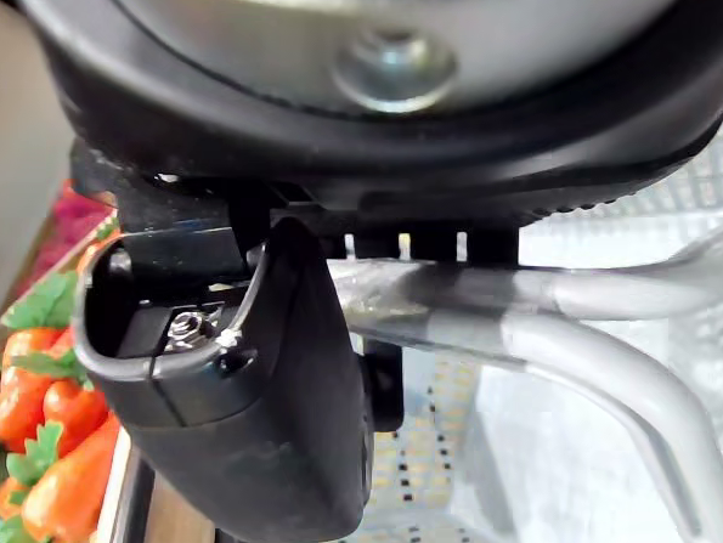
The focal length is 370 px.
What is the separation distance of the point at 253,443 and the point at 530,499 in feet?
1.106

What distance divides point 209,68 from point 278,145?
0.012 metres

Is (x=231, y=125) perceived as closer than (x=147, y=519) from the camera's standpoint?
Yes

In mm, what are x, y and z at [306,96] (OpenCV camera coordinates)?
(-7, -23, 50)

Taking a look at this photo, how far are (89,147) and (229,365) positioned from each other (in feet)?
0.142

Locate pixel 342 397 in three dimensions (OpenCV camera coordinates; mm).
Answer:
(-4, 26, 76)

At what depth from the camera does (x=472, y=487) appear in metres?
0.341

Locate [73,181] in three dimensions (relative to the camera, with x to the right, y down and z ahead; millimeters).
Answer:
(-51, -16, 66)

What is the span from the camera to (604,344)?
7.5cm

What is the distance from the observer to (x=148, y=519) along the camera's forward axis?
8.04 inches

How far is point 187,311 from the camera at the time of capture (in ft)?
0.202

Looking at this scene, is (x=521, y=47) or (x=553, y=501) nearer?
(x=521, y=47)

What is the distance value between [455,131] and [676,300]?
65mm

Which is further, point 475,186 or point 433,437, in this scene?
point 433,437

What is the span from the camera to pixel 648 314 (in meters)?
0.081

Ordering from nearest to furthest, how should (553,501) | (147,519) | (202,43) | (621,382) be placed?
(202,43) < (621,382) < (147,519) < (553,501)

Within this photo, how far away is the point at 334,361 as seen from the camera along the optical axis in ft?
0.242

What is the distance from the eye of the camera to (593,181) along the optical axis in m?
0.062

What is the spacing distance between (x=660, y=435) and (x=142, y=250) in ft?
0.351

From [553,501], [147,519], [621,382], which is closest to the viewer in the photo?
[621,382]

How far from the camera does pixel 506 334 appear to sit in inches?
3.15

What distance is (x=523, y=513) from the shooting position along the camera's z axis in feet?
1.008
